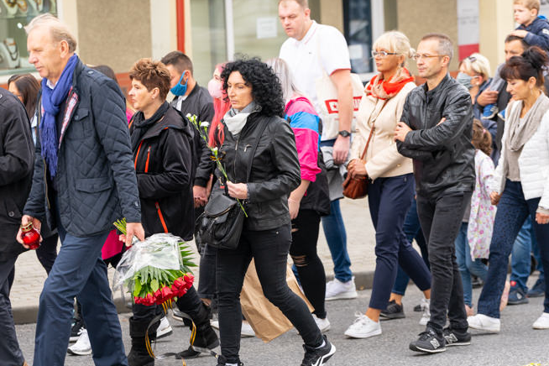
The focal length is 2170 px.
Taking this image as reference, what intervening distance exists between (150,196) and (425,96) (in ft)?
6.71

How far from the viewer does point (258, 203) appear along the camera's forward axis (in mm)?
12609

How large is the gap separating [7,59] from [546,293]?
14085 mm

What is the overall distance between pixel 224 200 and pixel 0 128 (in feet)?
4.52

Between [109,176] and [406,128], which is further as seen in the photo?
[406,128]

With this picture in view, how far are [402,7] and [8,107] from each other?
22.3m

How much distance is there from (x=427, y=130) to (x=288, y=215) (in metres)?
1.51

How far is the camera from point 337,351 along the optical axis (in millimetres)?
14477

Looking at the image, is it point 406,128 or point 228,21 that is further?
point 228,21

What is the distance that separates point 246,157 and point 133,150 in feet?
4.92

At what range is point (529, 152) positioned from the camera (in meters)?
15.2

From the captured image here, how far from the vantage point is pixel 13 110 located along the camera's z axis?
12.7 meters

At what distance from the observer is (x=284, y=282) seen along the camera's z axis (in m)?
12.9

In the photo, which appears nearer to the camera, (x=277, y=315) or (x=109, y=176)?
(x=109, y=176)

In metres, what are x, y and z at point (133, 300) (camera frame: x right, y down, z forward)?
(-0.77, 0.64, 11.93)

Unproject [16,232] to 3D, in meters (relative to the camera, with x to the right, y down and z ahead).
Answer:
(-1.50, 0.29, 12.62)

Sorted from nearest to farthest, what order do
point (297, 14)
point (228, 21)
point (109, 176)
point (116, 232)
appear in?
point (109, 176) < point (116, 232) < point (297, 14) < point (228, 21)

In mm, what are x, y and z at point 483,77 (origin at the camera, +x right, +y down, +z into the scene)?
(1940, -980, 20194)

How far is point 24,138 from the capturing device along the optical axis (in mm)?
12658

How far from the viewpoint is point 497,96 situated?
19349 mm

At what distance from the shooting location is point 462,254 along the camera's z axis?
679 inches

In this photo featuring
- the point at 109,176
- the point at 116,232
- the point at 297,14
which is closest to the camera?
the point at 109,176

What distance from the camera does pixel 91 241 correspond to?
11413mm
